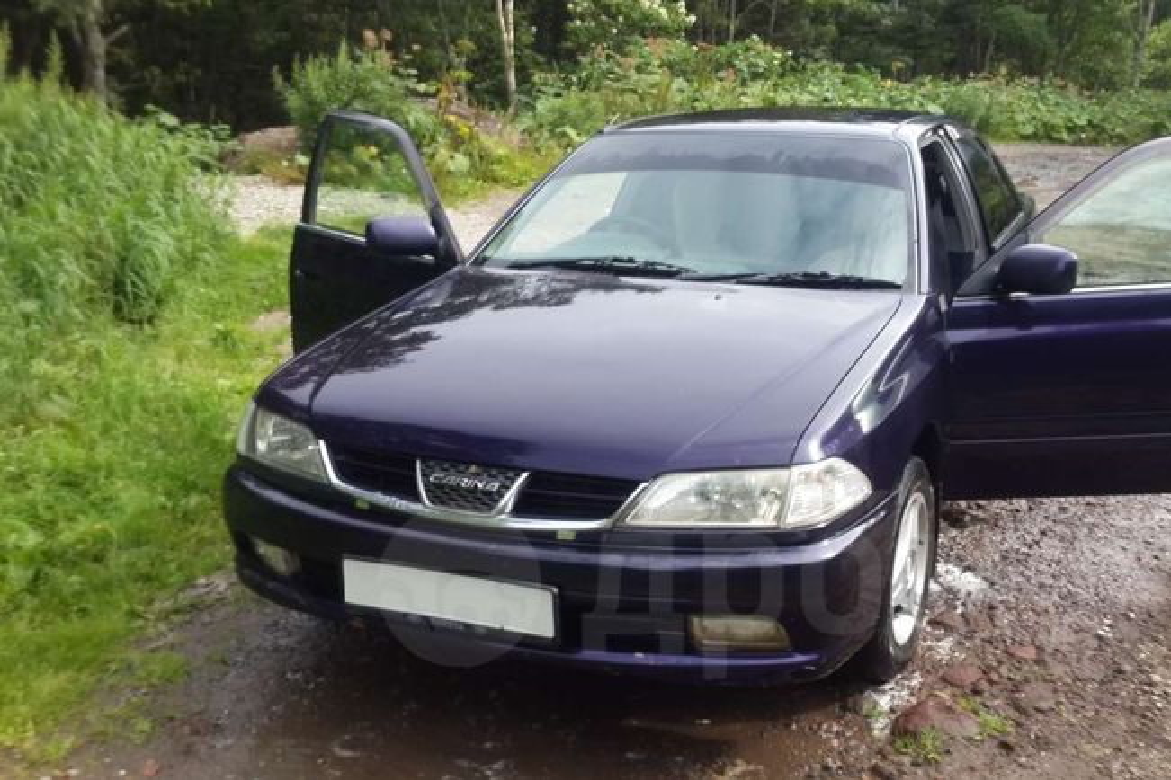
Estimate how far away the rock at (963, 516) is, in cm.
419.1
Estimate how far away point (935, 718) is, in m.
2.811
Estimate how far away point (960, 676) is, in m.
3.055
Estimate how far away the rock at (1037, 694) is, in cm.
295.3
